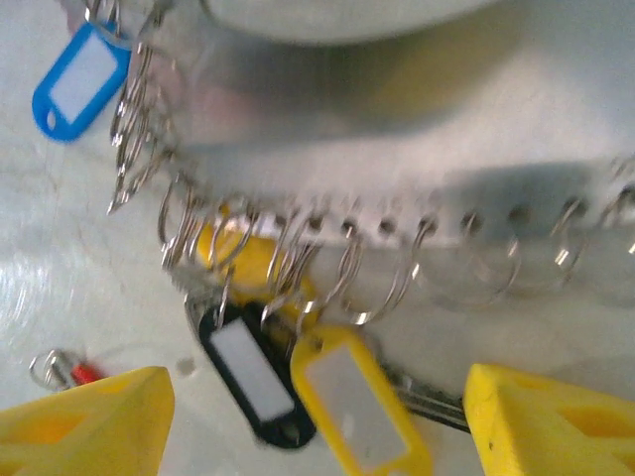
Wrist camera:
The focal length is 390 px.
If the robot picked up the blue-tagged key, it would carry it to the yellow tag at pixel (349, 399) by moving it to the right in the frame.
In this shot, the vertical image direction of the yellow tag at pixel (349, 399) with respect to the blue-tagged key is down.
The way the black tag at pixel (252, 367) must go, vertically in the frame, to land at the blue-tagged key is up.
